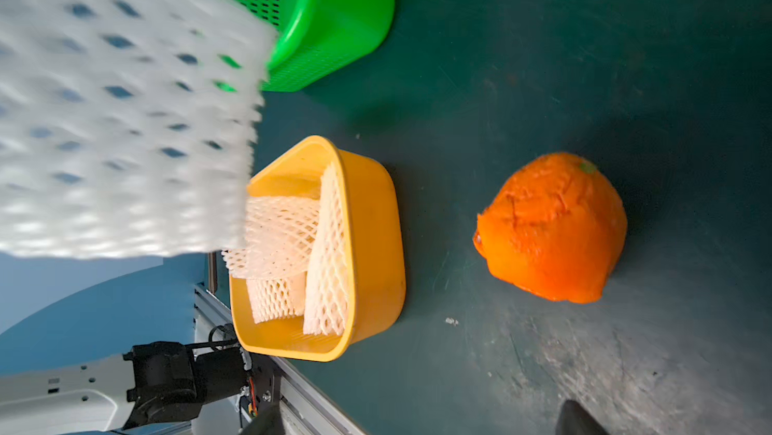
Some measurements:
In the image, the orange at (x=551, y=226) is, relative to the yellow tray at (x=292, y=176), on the right.
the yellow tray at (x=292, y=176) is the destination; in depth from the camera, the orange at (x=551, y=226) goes farther
